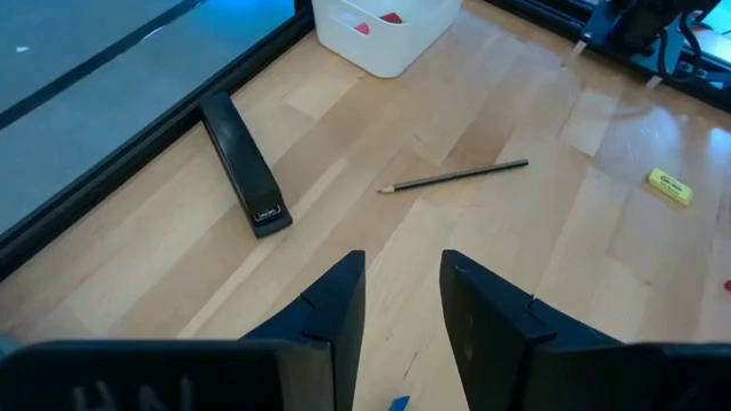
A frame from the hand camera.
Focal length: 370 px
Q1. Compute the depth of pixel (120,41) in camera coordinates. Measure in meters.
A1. Its depth is about 1.660 meters.

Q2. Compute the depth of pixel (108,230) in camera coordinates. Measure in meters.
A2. Its depth is about 0.335 meters.

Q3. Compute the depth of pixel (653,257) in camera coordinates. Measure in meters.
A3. Its depth is about 0.372 meters.

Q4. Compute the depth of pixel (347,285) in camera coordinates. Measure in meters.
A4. Its depth is about 0.083 meters.

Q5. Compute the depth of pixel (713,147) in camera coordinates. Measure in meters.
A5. Its depth is about 0.456 meters.

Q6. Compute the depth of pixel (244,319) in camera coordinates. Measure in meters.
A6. Its depth is about 0.309 meters.

